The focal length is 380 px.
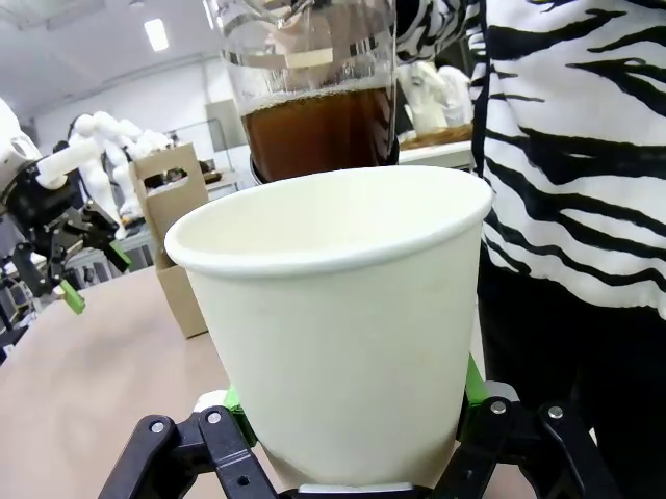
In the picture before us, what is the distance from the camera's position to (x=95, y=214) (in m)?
0.415

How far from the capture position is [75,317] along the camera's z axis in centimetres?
57.5

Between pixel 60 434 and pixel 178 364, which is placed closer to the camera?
pixel 60 434

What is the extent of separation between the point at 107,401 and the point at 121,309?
0.274 meters

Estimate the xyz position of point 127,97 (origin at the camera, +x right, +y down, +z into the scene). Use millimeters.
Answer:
(-3337, -2597, 5129)

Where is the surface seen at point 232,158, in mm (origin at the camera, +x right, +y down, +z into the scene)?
(-1627, -1595, 5840)

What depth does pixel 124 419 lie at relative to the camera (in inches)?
12.06

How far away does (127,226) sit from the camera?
6.723ft

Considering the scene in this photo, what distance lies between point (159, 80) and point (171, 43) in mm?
1377

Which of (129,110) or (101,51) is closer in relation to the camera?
(101,51)

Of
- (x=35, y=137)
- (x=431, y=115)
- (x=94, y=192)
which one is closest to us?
(x=94, y=192)

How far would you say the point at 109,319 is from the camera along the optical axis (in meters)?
0.542

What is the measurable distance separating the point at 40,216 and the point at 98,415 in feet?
0.741

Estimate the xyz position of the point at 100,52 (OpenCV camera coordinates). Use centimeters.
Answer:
(-269.7, -237.3, 333.2)

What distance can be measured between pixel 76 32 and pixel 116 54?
1264mm

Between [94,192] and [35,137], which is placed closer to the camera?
[94,192]

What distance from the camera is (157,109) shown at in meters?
5.357

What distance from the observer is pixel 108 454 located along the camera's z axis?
0.261m

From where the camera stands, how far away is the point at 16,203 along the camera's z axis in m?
0.313

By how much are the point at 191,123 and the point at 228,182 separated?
4.423m

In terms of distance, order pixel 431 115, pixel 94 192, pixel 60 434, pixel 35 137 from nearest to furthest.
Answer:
pixel 60 434 < pixel 94 192 < pixel 431 115 < pixel 35 137

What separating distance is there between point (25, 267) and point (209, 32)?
16.512 feet

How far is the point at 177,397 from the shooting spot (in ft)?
1.088
